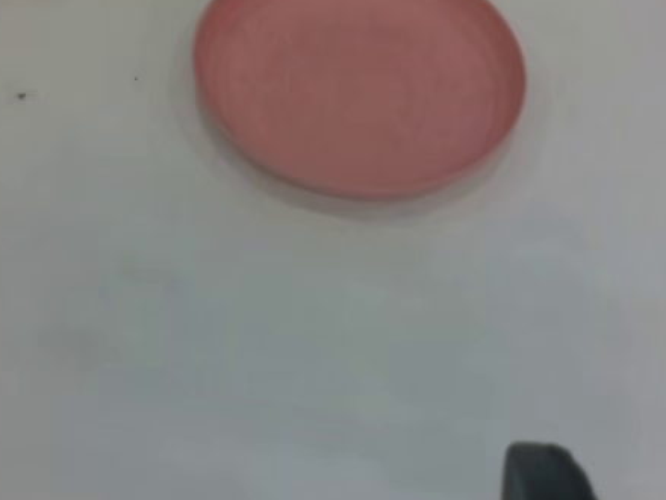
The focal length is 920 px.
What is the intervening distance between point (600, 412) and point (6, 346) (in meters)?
0.30

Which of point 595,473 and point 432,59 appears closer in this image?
point 595,473

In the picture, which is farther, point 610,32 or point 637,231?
point 610,32

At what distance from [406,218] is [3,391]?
9.28 inches

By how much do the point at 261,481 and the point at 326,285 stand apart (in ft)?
0.38

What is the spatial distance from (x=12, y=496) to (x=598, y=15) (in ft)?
1.55

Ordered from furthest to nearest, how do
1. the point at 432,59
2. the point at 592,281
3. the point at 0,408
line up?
1. the point at 432,59
2. the point at 592,281
3. the point at 0,408

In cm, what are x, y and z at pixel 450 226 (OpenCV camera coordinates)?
(6.6, -1.3, 52.6)

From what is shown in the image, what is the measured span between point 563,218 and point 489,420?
13.8 centimetres

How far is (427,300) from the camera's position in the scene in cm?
49.8

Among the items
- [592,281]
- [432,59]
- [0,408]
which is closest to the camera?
[0,408]

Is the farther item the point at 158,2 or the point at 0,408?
the point at 158,2

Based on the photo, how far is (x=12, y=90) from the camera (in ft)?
1.80

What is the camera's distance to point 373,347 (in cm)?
47.9

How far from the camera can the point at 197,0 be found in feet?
1.98

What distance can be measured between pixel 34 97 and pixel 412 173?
229mm

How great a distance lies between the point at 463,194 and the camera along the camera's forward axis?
0.54m

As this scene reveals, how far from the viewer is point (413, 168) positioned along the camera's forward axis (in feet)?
1.78

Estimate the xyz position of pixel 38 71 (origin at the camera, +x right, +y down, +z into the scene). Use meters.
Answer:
(-0.179, -0.108, 0.558)

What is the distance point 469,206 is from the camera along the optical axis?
1.759ft

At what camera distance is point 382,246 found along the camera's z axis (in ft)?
1.69

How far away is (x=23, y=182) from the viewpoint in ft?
1.68

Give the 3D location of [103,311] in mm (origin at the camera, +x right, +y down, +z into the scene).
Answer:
(-119, 32, 473)
